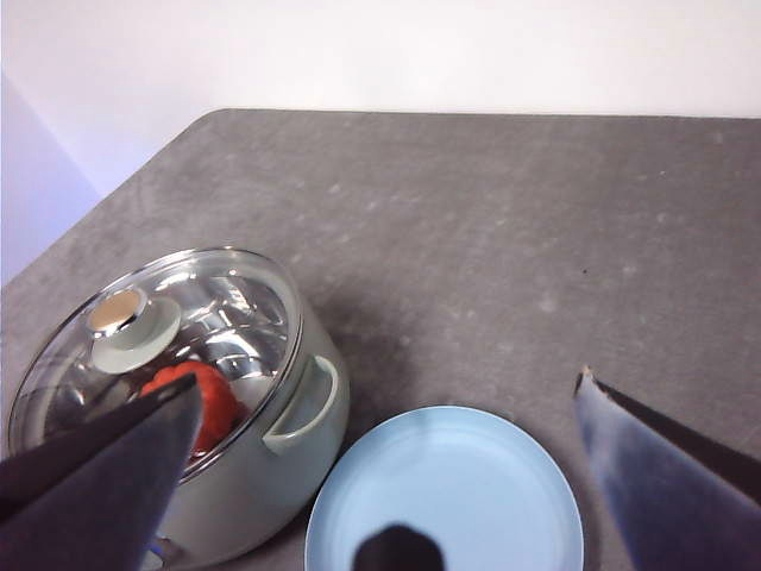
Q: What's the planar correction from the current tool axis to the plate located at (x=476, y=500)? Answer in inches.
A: right: 2.6 inches, then down: 9.2 inches
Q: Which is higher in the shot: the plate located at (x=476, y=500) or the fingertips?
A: the fingertips
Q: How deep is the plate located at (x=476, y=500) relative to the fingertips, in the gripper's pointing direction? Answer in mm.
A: 212 millimeters
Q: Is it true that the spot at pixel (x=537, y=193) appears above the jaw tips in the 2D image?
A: yes
